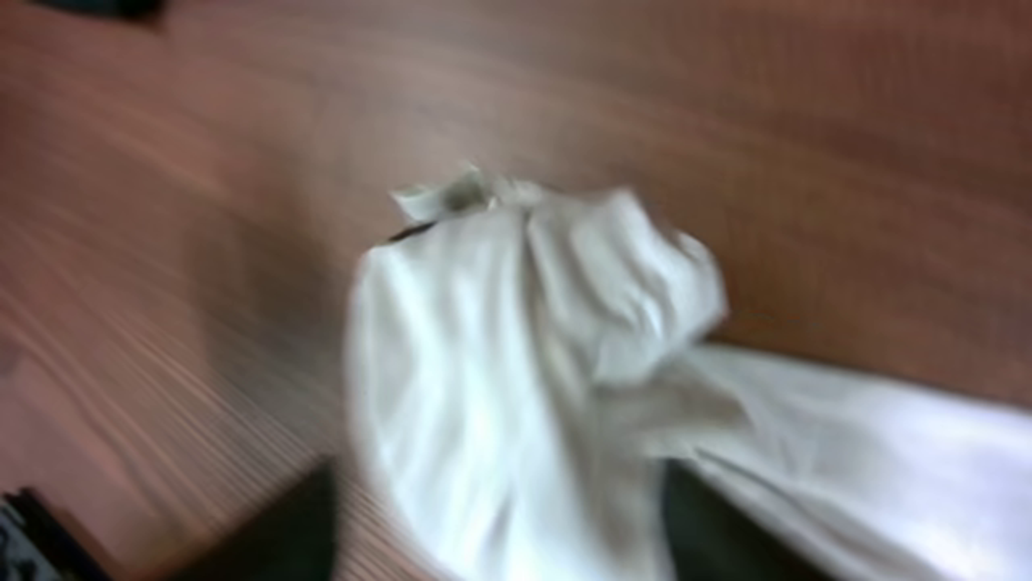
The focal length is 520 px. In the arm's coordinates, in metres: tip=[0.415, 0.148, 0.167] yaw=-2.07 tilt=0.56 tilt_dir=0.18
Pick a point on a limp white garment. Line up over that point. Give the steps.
Limp white garment: at (890, 457)
Spot straight below the gripper: (642, 361)
Gap right in the image ≈ 0.103 m
Gap up in the image ≈ -0.035 m
Image right, in the arm's axes = (cos(yaw), sin(yaw)) = (cos(-2.07), sin(-2.07)) = (-0.479, -0.878)
Image up, in the arm's axes = (-sin(yaw), cos(yaw)) = (0.878, -0.479)
Move = gap right × image right + gap up × image up = 0.103 × (-0.479, -0.878) + (-0.035) × (0.878, -0.479) = (-0.080, -0.074) m
New position = tip + move = (0.415, 0.148) + (-0.080, -0.074) = (0.335, 0.074) m
Length of the move = √((-0.080)² + (-0.074)²) = 0.109 m
Already lined up (within 0.02 m)? 0.109 ≥ 0.02, so no
